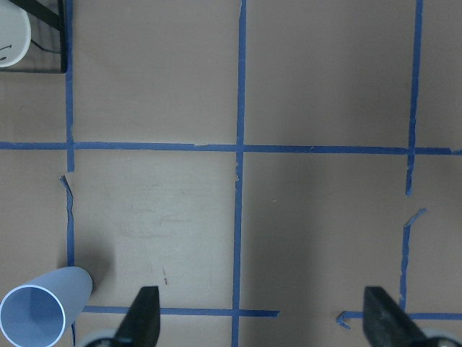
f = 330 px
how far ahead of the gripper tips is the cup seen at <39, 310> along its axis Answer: 26.4 centimeters.
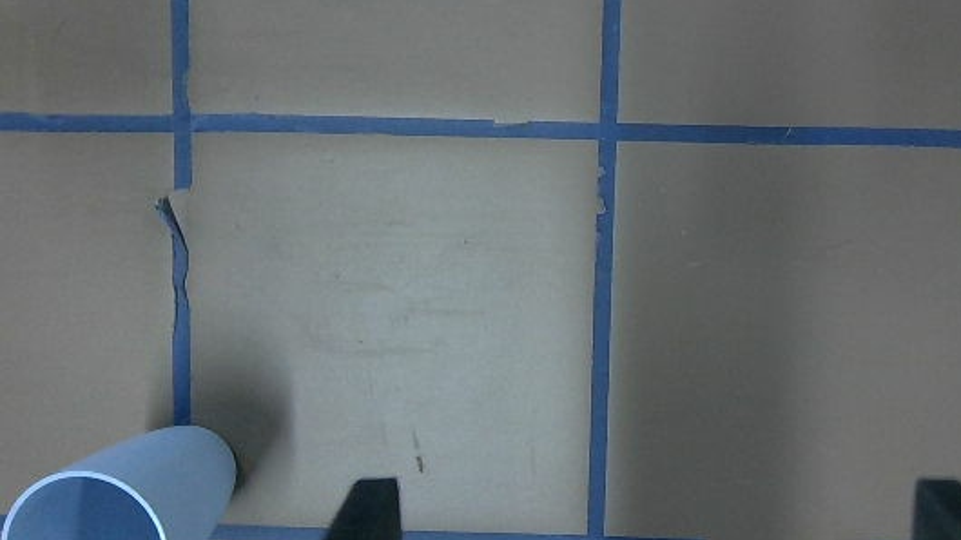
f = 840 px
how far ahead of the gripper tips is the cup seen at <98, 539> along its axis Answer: 26.3 centimeters.
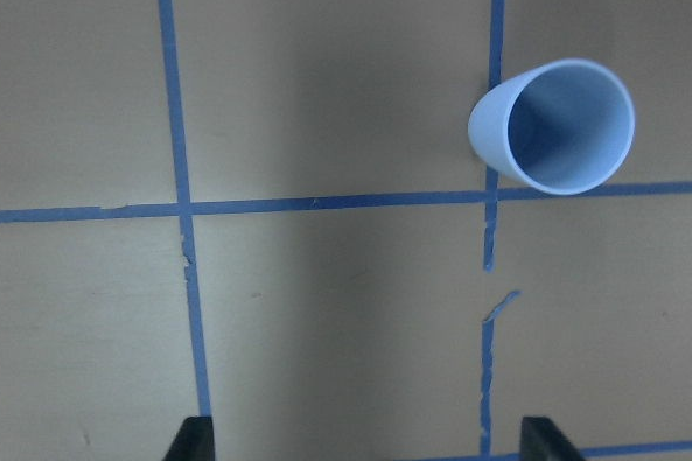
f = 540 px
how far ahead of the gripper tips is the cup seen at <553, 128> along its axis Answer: 24.2 centimeters.
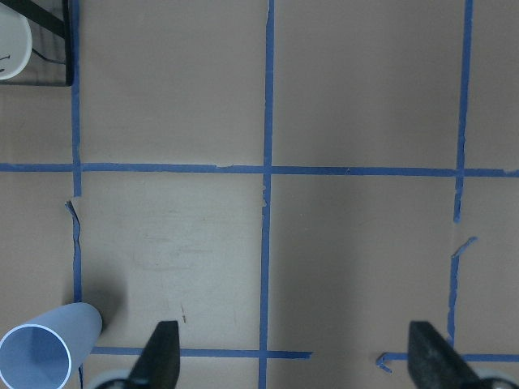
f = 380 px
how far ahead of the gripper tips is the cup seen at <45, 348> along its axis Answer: 26.9 centimeters.
